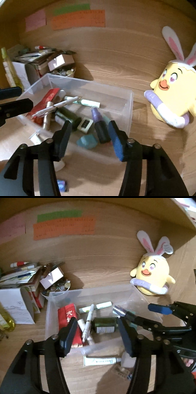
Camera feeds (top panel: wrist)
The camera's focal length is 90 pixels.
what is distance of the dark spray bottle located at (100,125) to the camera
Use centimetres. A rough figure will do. 19 centimetres
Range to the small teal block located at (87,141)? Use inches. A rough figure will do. 6 inches
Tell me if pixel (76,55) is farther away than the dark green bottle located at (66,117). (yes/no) Yes
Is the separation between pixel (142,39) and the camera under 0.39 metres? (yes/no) Yes
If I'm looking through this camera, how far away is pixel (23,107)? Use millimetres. 87 millimetres
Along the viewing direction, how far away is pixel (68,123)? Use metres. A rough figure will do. 0.11 metres
